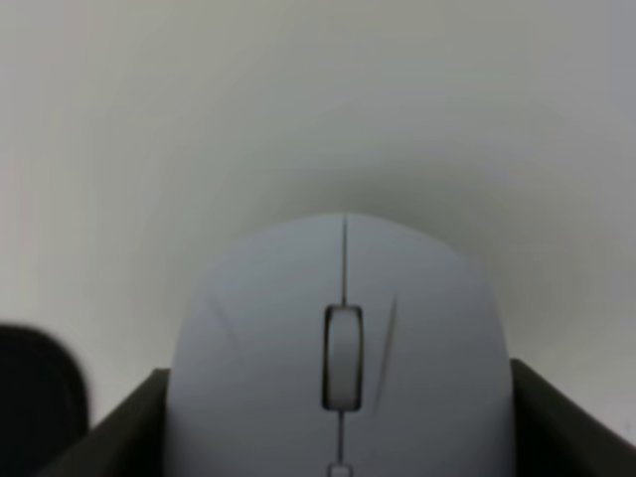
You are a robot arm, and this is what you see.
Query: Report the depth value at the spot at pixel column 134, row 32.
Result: approximately 5.3 inches
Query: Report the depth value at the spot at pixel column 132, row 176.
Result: approximately 5.6 inches
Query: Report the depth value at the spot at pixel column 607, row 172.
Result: approximately 5.6 inches
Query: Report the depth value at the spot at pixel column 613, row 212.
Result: approximately 5.7 inches
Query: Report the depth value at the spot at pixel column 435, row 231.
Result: approximately 5.8 inches
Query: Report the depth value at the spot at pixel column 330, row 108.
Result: approximately 5.5 inches
